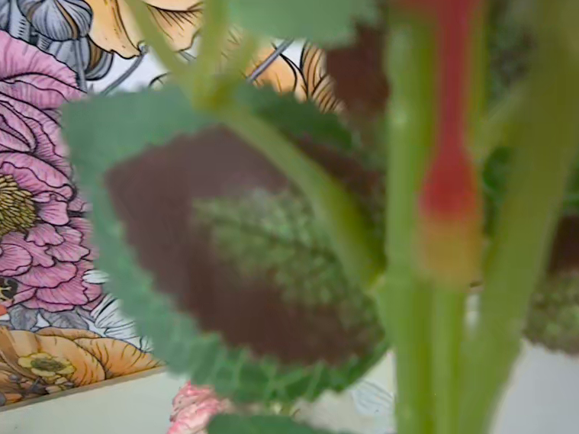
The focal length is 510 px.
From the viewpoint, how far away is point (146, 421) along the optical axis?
2.387 ft

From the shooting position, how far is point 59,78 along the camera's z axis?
0.495m

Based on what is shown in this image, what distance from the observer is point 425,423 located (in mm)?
68

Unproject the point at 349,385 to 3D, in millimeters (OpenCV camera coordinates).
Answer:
(10, 23, 80)

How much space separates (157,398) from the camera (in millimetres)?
744

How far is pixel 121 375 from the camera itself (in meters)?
0.819

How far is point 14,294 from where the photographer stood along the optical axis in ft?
2.294

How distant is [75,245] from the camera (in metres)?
0.636

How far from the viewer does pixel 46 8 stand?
0.452 metres

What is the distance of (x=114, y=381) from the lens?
2.639 ft
